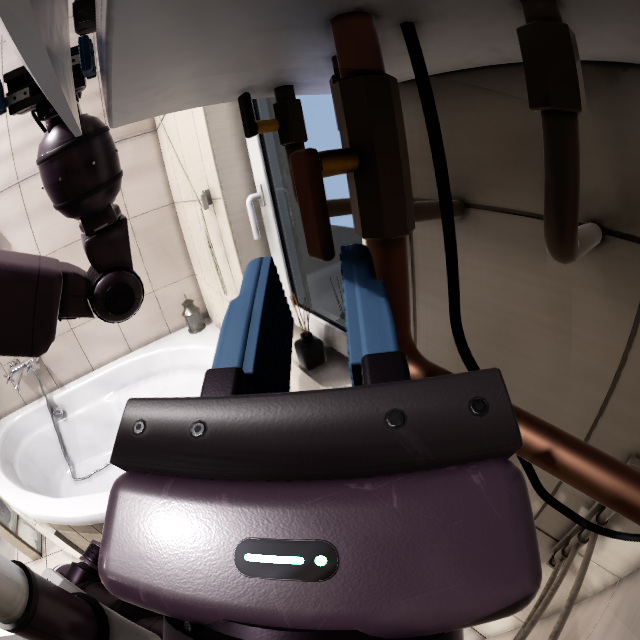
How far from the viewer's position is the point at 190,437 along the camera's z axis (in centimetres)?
6.5

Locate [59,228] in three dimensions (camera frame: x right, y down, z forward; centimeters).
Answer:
(-126.6, -44.5, 115.6)

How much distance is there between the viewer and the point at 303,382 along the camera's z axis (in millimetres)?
872

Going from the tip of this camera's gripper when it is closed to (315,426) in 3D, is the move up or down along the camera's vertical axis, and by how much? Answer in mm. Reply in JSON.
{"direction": "down", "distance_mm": 35}

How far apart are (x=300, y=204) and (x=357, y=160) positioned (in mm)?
33

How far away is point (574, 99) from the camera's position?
0.076 metres

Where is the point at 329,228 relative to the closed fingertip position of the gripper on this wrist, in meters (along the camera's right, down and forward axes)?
(0.006, -0.025, 0.001)

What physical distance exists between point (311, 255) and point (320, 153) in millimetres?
46

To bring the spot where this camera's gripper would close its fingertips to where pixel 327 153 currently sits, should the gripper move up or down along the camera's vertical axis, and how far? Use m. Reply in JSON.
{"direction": "up", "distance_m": 0.057}

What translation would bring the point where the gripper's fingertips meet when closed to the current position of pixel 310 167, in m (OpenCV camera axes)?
(-0.002, -0.047, -0.013)

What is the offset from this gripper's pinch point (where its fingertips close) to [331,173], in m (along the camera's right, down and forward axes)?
(0.007, -0.049, -0.003)

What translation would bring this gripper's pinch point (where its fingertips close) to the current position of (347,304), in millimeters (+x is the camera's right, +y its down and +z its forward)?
(10, 9, -36)

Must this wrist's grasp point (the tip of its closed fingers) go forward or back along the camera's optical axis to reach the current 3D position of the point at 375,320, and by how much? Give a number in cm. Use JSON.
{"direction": "back", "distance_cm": 4.3}

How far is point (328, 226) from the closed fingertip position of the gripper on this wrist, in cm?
2.6

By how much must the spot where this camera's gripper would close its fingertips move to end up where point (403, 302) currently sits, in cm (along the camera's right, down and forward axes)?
(4.8, 0.4, 4.0)

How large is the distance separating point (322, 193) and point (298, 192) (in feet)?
0.041

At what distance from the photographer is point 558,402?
0.258 meters

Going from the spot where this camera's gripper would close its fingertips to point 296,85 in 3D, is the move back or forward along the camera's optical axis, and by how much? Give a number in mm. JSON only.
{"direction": "forward", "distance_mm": 101}

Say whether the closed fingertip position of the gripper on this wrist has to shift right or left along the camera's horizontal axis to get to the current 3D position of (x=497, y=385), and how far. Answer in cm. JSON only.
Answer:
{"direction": "right", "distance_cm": 4.0}

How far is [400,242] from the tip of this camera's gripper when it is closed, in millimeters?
55
